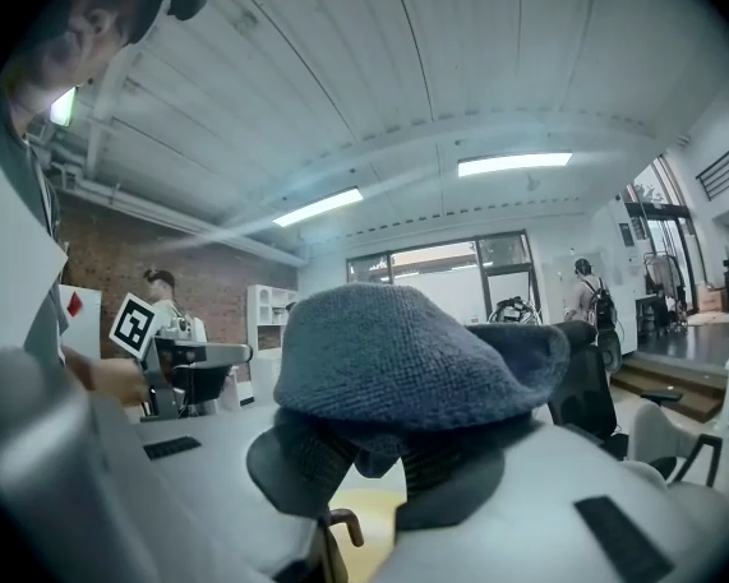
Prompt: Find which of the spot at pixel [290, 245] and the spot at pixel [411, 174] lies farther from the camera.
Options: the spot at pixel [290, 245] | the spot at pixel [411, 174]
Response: the spot at pixel [290, 245]

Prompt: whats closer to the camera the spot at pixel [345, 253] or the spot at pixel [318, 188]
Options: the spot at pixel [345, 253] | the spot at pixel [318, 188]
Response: the spot at pixel [318, 188]

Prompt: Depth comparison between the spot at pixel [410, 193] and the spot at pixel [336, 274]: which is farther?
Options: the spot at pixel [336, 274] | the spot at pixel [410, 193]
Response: the spot at pixel [336, 274]

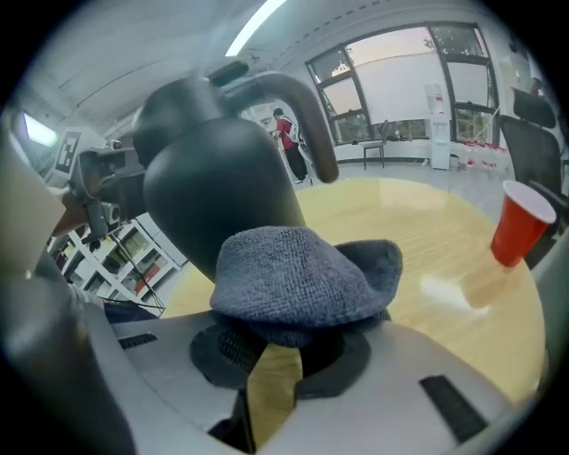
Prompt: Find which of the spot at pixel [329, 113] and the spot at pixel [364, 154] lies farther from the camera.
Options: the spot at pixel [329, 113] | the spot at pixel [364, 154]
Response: the spot at pixel [329, 113]

